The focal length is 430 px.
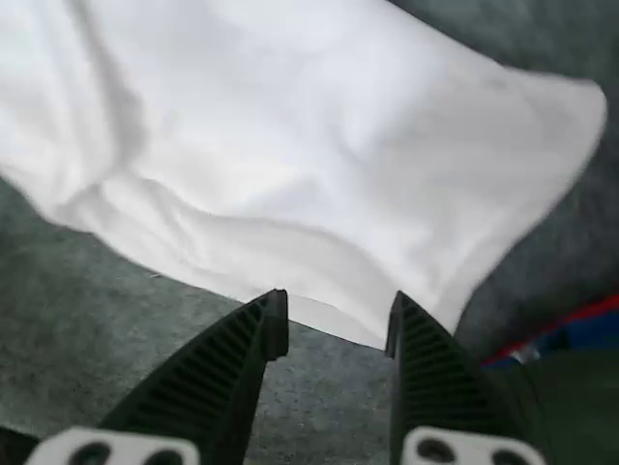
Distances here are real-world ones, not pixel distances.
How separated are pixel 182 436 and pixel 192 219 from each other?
0.14 m

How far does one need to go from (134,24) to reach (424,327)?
15.2 centimetres

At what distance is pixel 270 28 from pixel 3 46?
10.6cm

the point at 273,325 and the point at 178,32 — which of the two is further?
the point at 178,32

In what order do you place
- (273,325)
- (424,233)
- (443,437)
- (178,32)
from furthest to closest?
(424,233) → (178,32) → (273,325) → (443,437)

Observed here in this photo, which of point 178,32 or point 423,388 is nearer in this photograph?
point 423,388

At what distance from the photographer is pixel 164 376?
3.62 inches

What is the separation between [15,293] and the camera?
0.728 ft

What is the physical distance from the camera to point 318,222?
0.662 ft

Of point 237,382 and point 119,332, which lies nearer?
point 237,382

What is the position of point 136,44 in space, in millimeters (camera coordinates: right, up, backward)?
(-71, 73, -170)

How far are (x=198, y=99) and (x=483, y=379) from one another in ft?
0.48

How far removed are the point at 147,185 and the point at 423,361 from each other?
14.7cm

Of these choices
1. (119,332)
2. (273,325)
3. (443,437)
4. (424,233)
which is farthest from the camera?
(119,332)

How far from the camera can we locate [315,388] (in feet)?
0.81

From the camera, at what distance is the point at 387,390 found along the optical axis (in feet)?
0.81

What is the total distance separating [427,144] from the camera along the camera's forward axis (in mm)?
185

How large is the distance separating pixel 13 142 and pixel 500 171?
0.21 m

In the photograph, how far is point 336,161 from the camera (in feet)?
0.62

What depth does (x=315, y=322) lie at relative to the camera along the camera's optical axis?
0.23 meters

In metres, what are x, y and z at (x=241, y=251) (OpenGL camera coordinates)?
(-0.037, -0.009, -0.209)

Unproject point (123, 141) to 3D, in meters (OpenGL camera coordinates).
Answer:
(-0.083, 0.039, -0.186)

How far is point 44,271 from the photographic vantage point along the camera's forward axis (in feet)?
0.71
